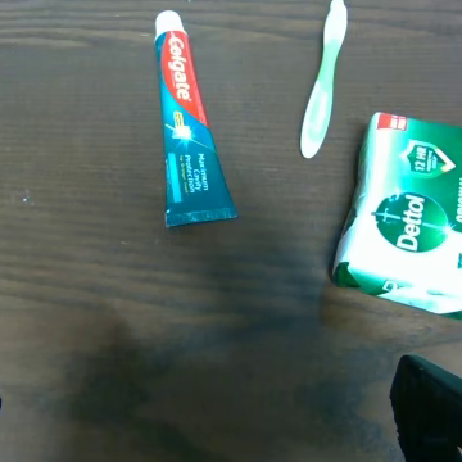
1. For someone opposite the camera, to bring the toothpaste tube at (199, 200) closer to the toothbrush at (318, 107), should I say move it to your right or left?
left
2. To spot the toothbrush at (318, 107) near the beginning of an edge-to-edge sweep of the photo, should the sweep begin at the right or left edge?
right
